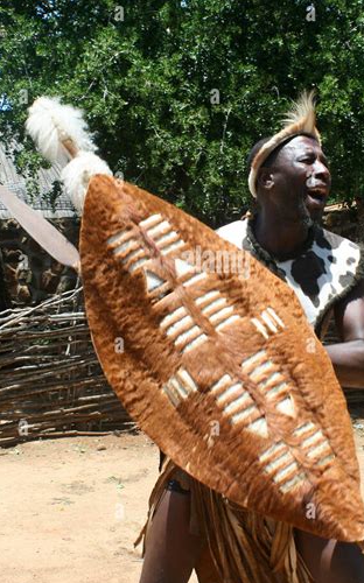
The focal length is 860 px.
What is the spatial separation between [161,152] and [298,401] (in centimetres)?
603

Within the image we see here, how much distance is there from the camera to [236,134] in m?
7.99

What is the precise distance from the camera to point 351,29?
316 inches

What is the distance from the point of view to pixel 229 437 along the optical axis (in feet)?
7.23

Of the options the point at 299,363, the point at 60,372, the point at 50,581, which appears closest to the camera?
the point at 299,363

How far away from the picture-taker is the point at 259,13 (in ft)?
26.7

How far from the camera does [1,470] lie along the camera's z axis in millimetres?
6790

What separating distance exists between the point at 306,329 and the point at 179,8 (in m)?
6.85

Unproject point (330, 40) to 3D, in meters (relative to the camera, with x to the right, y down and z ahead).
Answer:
(1.38, -2.33, 7.91)

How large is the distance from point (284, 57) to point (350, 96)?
0.76 m

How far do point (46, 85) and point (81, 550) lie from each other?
15.3ft

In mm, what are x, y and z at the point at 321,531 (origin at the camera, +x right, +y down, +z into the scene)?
(351, 604, 2147)

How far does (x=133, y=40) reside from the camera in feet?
26.2

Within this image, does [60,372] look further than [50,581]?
Yes

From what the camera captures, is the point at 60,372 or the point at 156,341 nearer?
the point at 156,341

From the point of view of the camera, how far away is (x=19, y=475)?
21.8 feet

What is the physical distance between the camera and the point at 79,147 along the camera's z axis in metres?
2.73

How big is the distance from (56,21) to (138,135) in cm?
174

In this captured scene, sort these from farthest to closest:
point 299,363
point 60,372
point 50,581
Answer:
1. point 60,372
2. point 50,581
3. point 299,363

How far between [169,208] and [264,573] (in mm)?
1101

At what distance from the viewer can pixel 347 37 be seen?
26.3 feet

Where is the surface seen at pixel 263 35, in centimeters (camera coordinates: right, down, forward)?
(78, -246, 822)

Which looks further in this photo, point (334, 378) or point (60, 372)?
point (60, 372)
